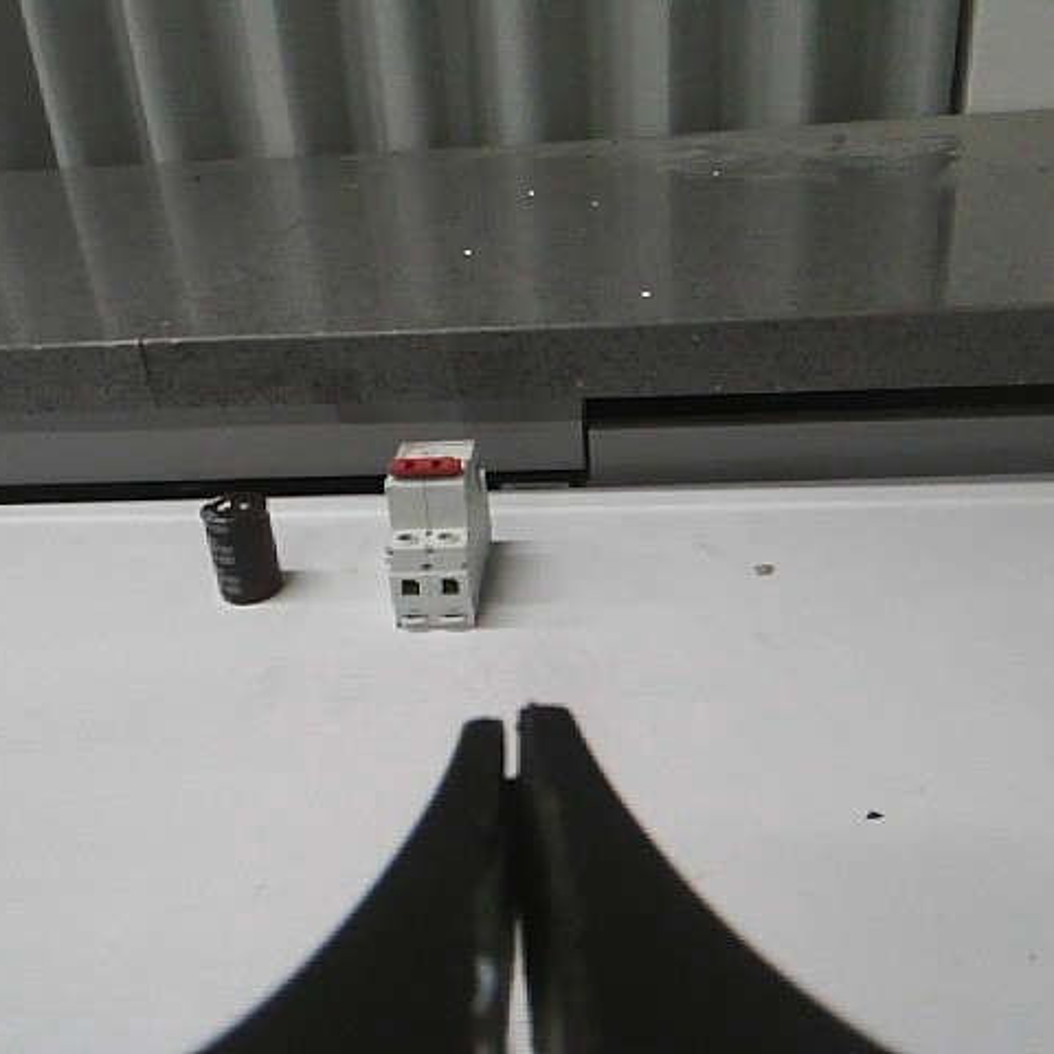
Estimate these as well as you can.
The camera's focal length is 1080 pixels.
the small black cylinder at (236, 517) - width:
2.7 cm
the small black cylinder at (236, 517) len:
5.2 cm
the small black cylinder at (236, 517) depth estimate:
48.8 cm
